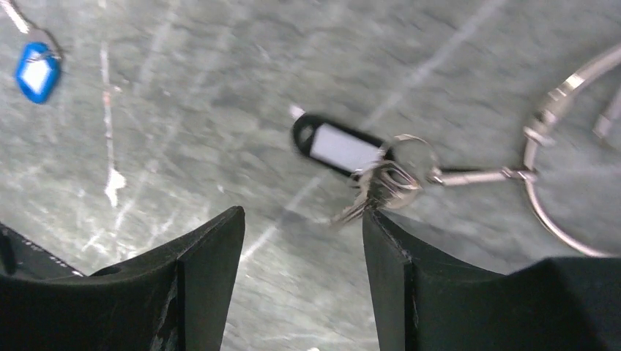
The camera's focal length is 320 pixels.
[INFO] estimated depth of the spot at pixel x=179, y=87: 6 inches.
[INFO] depth at the spot at pixel x=160, y=189: 8 inches.
[INFO] which nearer the spot at pixel x=23, y=241 vs the spot at pixel x=543, y=136: The spot at pixel x=543, y=136.
